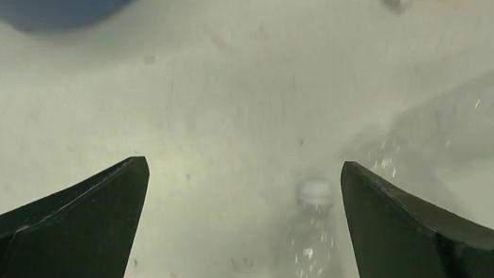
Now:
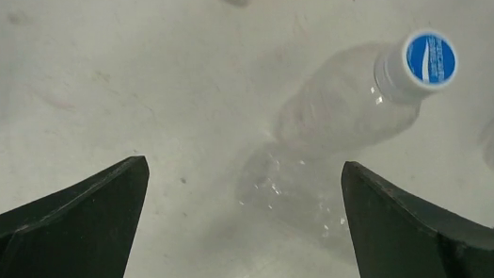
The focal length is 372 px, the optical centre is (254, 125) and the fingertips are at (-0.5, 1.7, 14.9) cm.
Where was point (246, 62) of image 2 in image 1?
[386, 62]
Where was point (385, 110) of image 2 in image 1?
out of view
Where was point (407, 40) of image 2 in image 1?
out of view
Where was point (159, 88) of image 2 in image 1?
[306, 58]
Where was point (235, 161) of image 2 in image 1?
[350, 142]
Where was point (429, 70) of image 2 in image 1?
out of view
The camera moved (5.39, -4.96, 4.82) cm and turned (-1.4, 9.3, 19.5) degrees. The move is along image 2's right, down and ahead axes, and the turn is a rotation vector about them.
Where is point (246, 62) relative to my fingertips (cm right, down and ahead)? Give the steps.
Same point in image 1: (386, 62)
Lens distortion: small
Corrected for the turn = (386, 62) rotated by (1.4, -9.3, -19.5) degrees = (294, 26)
Disparity in x = 294 − 246 = 48 px
Pixels from centre = 294 − 254 = 40 px
Depth = (focal length × move right − pixels from centre × move ahead) / disparity = (372 × 5.39 − 40 × 4.82) / 48 = (2005.08 − 192.8) / 48 = 1812.28 / 48 = 37.8 cm
Right of the camera = (x − centre x) × depth / focal length = (246 − 254) × 37.8 / 372 = -0.8 cm
Down from the camera = (y − centre y) × depth / focal length = (62 − 125) × 37.8 / 372 = -6.4 cm
Offset = (right, down, depth) − fingertips = (-0.8, -6.4, 37.8) − (-0.5, 1.7, 14.9) = (-0.3, -8.1, 22.9) cm
Between the fingers? no
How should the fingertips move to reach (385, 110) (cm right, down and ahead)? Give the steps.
Same point in image 1: out of view, so can't triangulate
Estimated depth ≈ 19.5 cm
Right of the camera = (x − centre x) × depth / focal length = (385 − 254) × 19.5 / 372 = 6.9 cm
Down from the camera = (y − centre y) × depth / focal length = (110 − 125) × 19.5 / 372 = -0.8 cm
Offset = (right, down, depth) − fingertips = (6.9, -0.8, 19.5) − (-0.5, 1.7, 14.9) = (7.4, -2.5, 4.6) cm
Between the fingers? no
